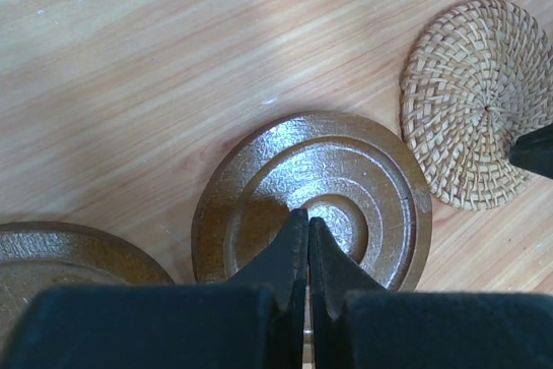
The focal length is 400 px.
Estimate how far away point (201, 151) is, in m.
0.15
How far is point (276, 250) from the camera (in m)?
0.10
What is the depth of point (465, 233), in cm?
21.3
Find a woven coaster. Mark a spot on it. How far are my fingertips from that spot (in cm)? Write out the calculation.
Where the fingertips would meet: at (307, 220), depth ≈ 14.9 cm
Woven coaster: at (480, 85), depth ≈ 19.8 cm
Ahead = object depth − fingertip depth = 19.8 − 14.9 = 4.9 cm
Right of the fingertips ≈ 8.6 cm
Down from the fingertips ≈ -6.1 cm
Distance = √(ahead² + right² + down²) = √(4.9² + 8.6² + (-6.1)²) = 11.6 cm
